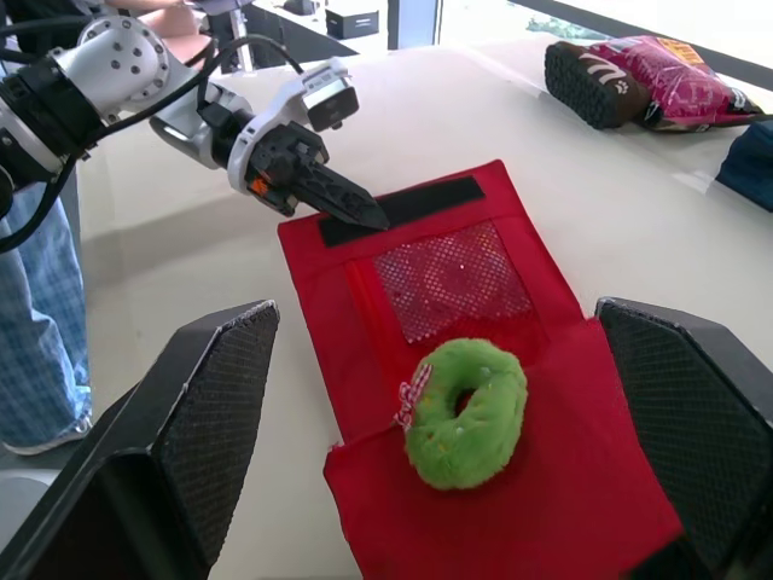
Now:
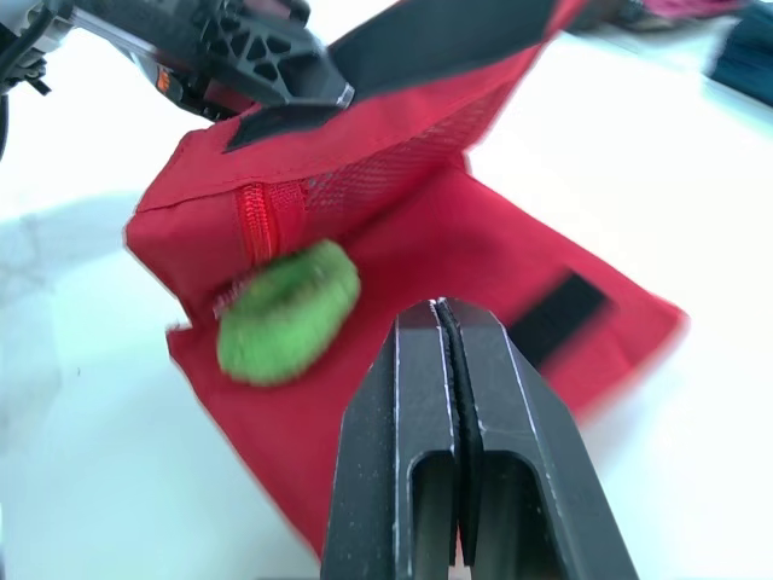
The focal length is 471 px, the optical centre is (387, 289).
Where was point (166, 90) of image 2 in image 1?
[272, 184]
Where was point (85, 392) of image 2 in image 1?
hidden
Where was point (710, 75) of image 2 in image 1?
[716, 177]
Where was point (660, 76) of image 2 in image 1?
[673, 176]
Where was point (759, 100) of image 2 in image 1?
[760, 206]
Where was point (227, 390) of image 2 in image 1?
moved
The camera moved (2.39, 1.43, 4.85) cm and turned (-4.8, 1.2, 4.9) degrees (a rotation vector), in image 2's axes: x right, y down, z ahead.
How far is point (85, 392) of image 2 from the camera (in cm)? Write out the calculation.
Same point in image 1: hidden, so can't triangulate
Depth by eye ≈ 23.7 cm
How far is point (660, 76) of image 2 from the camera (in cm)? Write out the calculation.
Same point in image 1: (673, 176)
Lens distortion: small
Without the rotation = (673, 176) rotated by (4.8, -1.2, -4.9) degrees = (654, 111)
Disparity in y = 111 − 76 = 35 px
Pixels from centre = 111 − 289 = -178 px
Depth = (focal length × move down − pixels from centre × move ahead) / disparity = (471 × 1.43 − (-178) × 4.85) / 35 = (673.53 − (-863.3)) / 35 = 1536.83 / 35 = 43.9 cm
